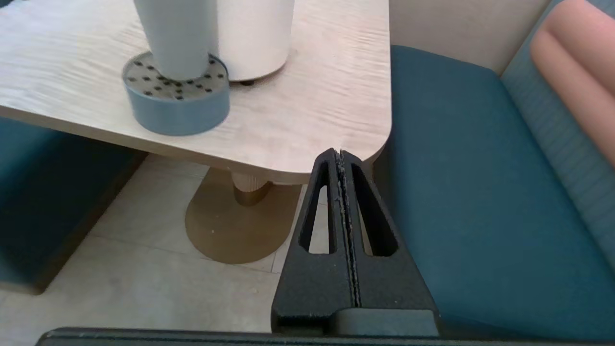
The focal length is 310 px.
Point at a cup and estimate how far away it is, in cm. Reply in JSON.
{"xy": [175, 35], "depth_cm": 31.5}
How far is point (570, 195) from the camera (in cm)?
91.2
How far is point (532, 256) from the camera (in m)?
0.702
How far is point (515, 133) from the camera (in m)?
1.029
